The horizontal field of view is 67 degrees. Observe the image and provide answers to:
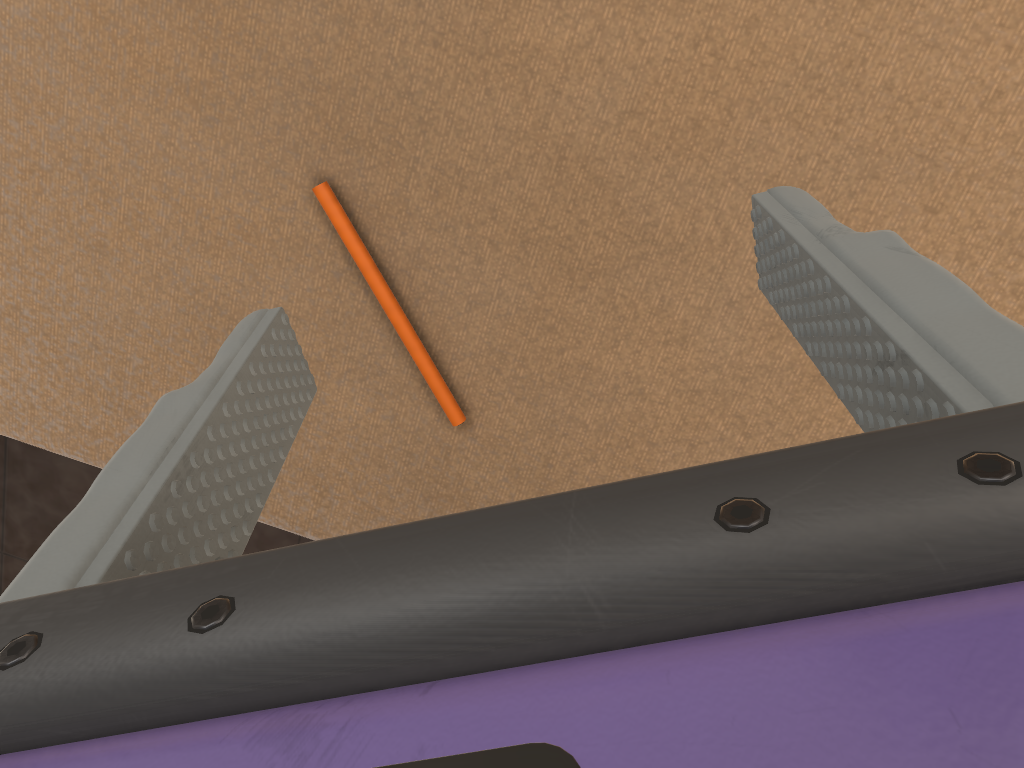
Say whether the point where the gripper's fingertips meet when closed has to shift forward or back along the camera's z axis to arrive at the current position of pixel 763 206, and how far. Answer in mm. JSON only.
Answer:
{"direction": "back", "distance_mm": 21}

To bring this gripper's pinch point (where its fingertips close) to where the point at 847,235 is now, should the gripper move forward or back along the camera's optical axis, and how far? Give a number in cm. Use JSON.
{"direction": "back", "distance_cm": 4.7}

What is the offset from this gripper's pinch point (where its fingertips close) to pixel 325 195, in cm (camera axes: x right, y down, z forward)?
(-9.9, -7.8, 21.9)

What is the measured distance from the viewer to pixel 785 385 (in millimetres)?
415

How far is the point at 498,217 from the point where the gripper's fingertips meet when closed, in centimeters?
22.9

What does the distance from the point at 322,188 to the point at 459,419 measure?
14.5 cm

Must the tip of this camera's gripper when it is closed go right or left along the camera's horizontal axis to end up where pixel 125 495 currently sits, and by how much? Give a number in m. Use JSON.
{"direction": "left", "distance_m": 0.062}

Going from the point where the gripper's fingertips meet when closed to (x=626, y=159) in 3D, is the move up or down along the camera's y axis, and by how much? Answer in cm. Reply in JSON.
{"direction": "up", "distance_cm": 9.1}

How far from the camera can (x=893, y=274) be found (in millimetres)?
121

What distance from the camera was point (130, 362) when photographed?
467 mm

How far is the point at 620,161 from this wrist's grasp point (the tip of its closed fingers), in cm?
22.6

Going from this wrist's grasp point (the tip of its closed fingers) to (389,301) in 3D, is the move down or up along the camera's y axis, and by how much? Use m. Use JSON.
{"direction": "up", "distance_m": 0.024}

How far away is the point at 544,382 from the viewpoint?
434 mm

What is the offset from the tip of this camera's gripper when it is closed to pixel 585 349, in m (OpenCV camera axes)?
(0.038, 0.002, 0.239)

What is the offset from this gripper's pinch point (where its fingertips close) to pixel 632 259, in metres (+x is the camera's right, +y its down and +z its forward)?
(0.061, -0.044, 0.218)

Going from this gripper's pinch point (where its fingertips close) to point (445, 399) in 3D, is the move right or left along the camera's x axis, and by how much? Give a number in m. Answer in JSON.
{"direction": "left", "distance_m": 0.039}

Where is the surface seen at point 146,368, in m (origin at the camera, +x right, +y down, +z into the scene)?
(-0.220, -0.009, 0.467)

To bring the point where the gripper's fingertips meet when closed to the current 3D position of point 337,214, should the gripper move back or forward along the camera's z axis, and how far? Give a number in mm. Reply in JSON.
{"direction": "forward", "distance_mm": 222}
